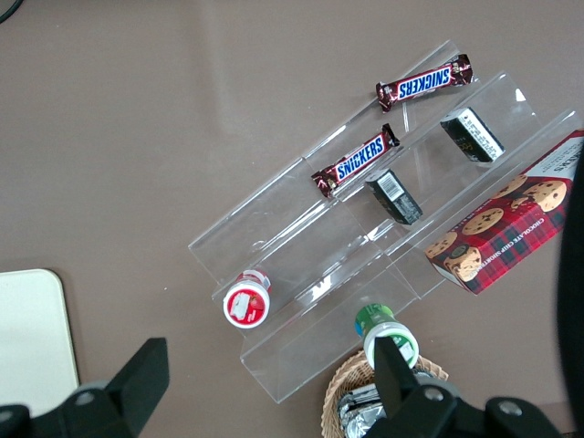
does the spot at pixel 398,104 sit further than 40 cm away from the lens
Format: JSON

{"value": true}

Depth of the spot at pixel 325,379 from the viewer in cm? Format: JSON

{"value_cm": 61.4}

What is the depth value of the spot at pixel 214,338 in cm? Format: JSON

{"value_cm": 60.1}

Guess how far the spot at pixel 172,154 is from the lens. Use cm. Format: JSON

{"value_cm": 57.1}

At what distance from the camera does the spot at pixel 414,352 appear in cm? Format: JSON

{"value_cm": 36.5}

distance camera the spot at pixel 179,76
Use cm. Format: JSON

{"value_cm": 56.1}

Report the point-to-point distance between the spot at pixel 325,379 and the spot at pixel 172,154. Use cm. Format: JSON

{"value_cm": 44.8}

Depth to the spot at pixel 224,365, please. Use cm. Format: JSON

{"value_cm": 60.6}

